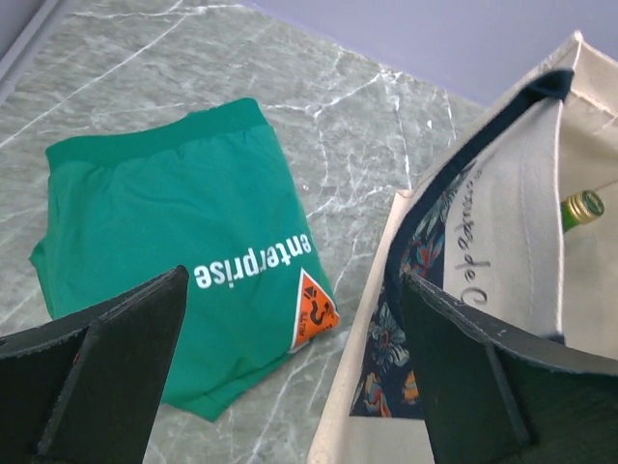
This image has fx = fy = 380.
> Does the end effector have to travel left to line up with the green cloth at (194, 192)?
Yes.
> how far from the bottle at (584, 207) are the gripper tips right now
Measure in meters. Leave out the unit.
0.304
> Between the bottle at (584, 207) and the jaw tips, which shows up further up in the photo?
The bottle at (584, 207).
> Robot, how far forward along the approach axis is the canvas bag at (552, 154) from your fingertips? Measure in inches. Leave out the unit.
3.5
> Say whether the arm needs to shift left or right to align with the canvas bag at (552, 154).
right
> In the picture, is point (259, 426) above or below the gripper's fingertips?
Below.
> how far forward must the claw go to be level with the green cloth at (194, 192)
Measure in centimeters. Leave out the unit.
16.9
